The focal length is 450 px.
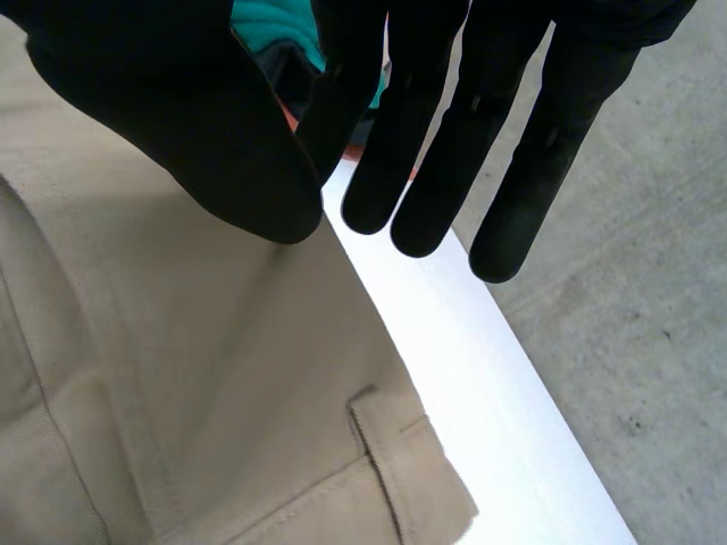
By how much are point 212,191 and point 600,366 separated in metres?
0.633

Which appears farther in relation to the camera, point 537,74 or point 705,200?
point 537,74

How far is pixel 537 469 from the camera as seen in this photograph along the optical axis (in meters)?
0.477

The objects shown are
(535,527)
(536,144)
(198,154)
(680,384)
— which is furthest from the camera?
(680,384)

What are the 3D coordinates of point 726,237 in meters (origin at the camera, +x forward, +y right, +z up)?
(0.515, 0.426, 0.036)

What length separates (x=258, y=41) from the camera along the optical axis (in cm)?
50.2

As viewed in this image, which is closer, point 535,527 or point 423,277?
point 535,527

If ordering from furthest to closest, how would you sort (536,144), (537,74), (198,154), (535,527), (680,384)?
(537,74), (680,384), (535,527), (536,144), (198,154)

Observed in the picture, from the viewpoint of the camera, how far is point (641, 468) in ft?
1.781

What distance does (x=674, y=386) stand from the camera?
1.742 feet

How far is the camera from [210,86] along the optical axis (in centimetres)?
6.7

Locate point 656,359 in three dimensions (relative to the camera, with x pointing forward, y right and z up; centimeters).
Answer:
(54.7, 36.6, -11.2)

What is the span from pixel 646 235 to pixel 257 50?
533mm

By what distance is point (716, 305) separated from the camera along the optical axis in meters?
0.513

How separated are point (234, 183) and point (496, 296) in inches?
26.50

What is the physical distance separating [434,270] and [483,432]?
0.231m

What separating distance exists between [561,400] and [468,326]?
0.180m

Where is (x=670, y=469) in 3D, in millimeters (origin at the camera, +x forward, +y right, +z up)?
(522, 367, -237)

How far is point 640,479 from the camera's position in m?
0.542

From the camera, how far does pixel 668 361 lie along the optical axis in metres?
0.538

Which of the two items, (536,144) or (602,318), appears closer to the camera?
(536,144)

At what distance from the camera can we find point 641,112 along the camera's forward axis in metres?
0.594

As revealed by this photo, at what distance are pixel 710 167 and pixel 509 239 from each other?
0.571m
